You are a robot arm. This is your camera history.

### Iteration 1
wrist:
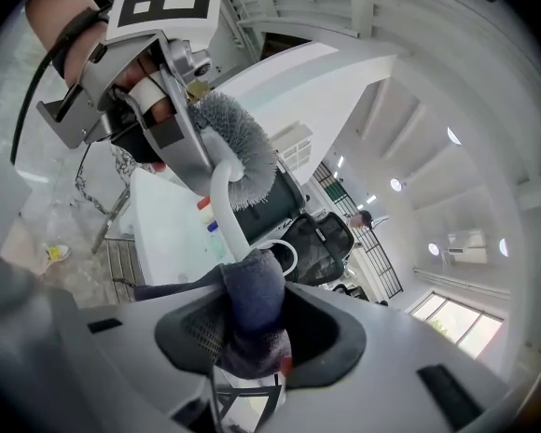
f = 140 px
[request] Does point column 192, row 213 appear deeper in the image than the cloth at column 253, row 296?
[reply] yep
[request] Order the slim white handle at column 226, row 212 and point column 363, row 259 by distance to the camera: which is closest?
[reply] I'd say the slim white handle at column 226, row 212.
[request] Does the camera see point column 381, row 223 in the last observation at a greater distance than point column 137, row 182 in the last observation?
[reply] yep
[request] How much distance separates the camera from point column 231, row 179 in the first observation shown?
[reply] Maybe 116 millimetres.

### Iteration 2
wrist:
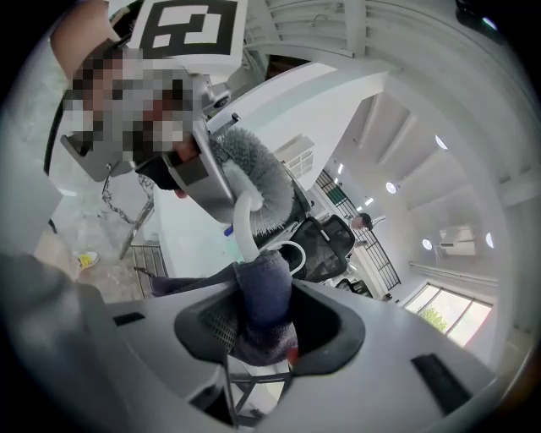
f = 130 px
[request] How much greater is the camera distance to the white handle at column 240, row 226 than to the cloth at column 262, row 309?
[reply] 22 millimetres behind.

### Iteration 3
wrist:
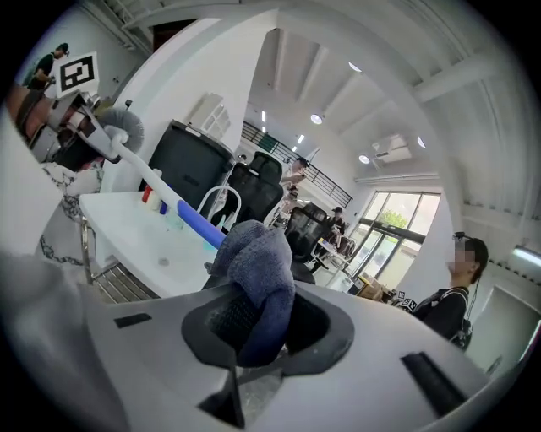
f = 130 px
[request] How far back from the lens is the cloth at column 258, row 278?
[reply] 79 millimetres, roughly.
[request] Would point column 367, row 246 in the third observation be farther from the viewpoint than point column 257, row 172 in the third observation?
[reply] yep
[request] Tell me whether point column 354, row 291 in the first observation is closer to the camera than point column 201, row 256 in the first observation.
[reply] nope
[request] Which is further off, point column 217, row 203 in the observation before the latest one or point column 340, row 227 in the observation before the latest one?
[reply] It would be point column 340, row 227 in the observation before the latest one.
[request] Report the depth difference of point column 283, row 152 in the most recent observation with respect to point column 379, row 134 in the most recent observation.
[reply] By about 2214 millimetres.
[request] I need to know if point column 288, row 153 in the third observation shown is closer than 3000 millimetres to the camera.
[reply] nope
